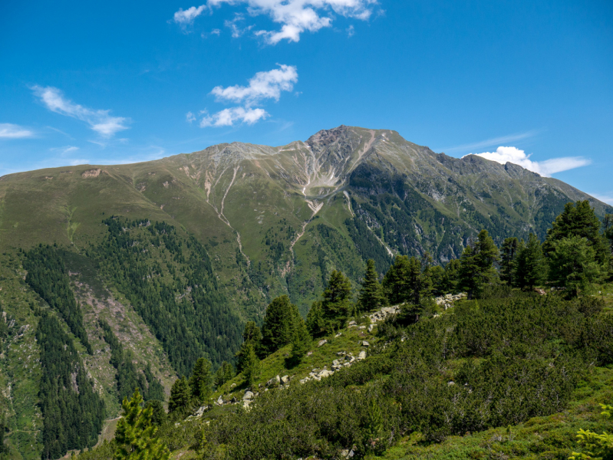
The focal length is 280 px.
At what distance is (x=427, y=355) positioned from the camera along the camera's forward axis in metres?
29.4

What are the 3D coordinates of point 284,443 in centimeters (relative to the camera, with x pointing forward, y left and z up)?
(2083, 163, -1570)

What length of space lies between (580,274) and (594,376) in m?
23.2

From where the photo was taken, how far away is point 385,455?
18.4 m

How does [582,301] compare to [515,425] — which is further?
[582,301]

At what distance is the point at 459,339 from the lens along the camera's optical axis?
102ft

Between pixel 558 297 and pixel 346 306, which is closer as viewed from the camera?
pixel 558 297

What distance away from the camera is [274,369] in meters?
45.8

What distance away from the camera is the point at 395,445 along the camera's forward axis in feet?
63.7

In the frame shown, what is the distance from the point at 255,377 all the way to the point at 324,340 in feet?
41.6

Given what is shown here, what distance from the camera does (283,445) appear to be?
2073cm

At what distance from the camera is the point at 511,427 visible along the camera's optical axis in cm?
1745

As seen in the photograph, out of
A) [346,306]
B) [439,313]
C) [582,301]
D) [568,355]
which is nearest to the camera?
[568,355]

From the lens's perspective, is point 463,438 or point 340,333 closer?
point 463,438

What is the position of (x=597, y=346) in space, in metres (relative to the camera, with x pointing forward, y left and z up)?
(23.91, -24.52, -9.80)

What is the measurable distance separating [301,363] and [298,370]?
2164 mm

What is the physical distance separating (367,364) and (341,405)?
8.65 meters

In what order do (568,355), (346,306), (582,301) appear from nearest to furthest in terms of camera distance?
(568,355), (582,301), (346,306)

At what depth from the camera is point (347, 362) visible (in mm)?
36750

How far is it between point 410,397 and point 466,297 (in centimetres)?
3858

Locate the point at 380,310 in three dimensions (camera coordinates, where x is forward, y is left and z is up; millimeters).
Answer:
(55219, -14493, -15763)

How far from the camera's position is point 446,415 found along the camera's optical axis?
19.5 meters

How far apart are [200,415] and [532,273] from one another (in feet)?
184
